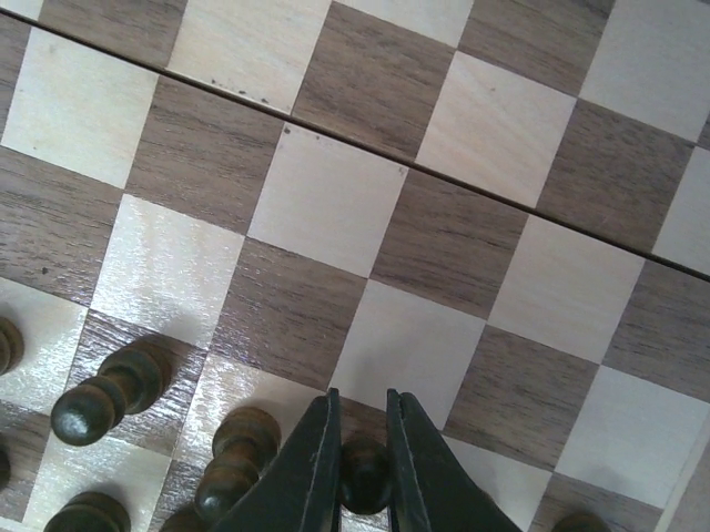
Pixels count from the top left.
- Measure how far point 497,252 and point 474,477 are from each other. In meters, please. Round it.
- About 0.06 meters
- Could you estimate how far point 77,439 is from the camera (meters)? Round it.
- About 0.08 meters
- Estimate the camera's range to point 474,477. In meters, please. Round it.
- About 0.11 meters
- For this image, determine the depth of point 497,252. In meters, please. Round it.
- About 0.10 meters
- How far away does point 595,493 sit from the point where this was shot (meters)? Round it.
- About 0.11 meters
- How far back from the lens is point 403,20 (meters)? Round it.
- About 0.10 meters
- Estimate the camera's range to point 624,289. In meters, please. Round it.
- About 0.10 meters
